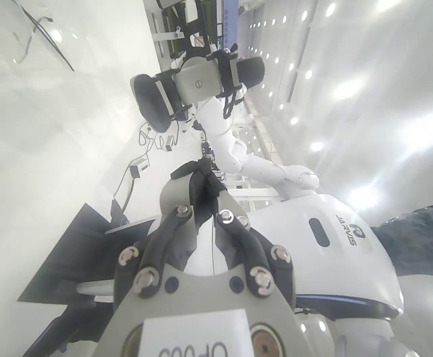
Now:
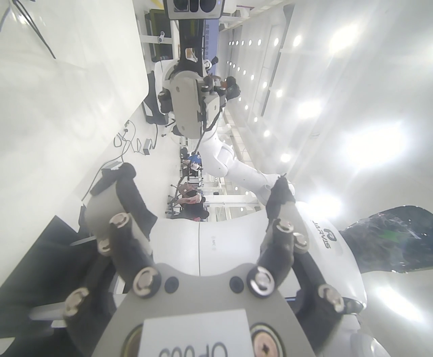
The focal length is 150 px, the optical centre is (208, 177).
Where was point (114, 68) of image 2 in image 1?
[127, 70]
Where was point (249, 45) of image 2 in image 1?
[272, 25]
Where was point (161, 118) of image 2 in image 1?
[181, 114]
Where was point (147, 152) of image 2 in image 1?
[170, 149]
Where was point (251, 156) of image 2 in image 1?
[276, 147]
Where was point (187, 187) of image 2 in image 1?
hidden
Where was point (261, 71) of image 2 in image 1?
[287, 52]
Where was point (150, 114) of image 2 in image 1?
hidden
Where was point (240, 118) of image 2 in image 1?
[264, 107]
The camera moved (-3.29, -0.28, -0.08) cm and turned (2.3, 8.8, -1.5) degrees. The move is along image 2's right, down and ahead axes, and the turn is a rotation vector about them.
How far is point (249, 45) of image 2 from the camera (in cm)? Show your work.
Same point in image 1: (272, 25)
Lens distortion: small
Corrected for the turn = (272, 25) rotated by (-2.3, -8.8, 1.5) degrees = (248, 45)
Disparity in x = 248 - 249 = -1 px, too small to triangulate
Depth ≈ 588.6 cm
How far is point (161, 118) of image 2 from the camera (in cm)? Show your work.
Same point in image 1: (181, 114)
Lens distortion: small
Corrected for the turn = (181, 114) rotated by (-2.3, -8.8, 1.5) degrees = (159, 118)
Disparity in x = 159 - 161 = -2 px, too small to triangulate
Depth ≈ 233.4 cm
